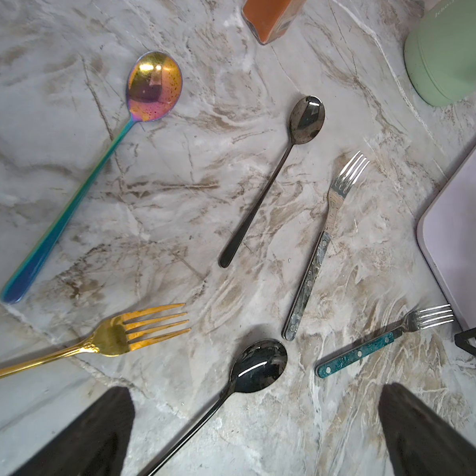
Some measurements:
Gripper's trailing side when heading for the gold fork at (113,341), camera view: right or left?
right
If the image is covered over from the bottom upward, is the gold fork at (113,341) hidden before the iridescent spoon at (155,83)?
yes
After a pan to centre the gold fork at (113,341) that goes twice as far as needed, on which side of centre does the gold fork at (113,341) end up, left or right?
right
Swinging the camera right or left would put the iridescent spoon at (155,83) farther from the centre of view. Which is it?
right
Turning the picture 90 degrees clockwise into portrait, which half would hold the iridescent spoon at (155,83), the top or bottom?
top
